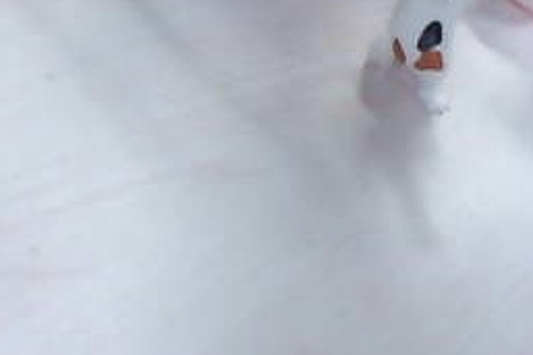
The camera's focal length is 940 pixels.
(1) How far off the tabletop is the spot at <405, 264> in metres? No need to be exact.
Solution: 0.00
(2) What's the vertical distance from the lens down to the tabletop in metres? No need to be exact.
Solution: 0.18
